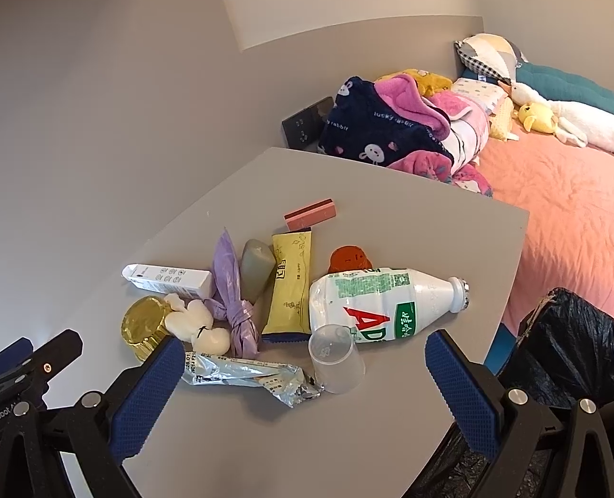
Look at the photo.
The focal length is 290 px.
What is the distance between the camera and the grey table at [266, 456]?
(1) 808 mm (2) 392 mm (3) 190 mm
(3) 190 mm

From where the camera sits, does the crumpled silver wrapper at [250, 372] lie nearer than the yellow packet at [290, 290]?
(1) No (2) Yes
(2) Yes

Tell me how far into the scene the white drink bottle at [376, 302] sits, measured from the camera.
(1) 447 mm (2) 231 mm
(2) 231 mm

If I'm looking through this camera, how far away is the surface at [497, 276]?
(1) 255 mm (2) 71 mm (3) 134 mm
(1) 255 mm

The surface at [307, 86] and the knotted purple bag at [233, 300]: which of them is farther from the lens?
(1) the knotted purple bag at [233, 300] (2) the surface at [307, 86]
(2) the surface at [307, 86]

What depth would a depth sensor at the camera report for the surface at [353, 148]?
(1) 572 mm (2) 328 mm
(1) 572 mm

how far between the yellow packet at [290, 290] and the knotted purple bag at [233, 300]
(1) 57 mm (2) 142 mm (3) 36 mm (4) 90 mm
(1) 57 mm

Camera-to-surface at [141, 56] range?
(1) 189 mm (2) 111 mm (3) 322 mm
(3) 322 mm

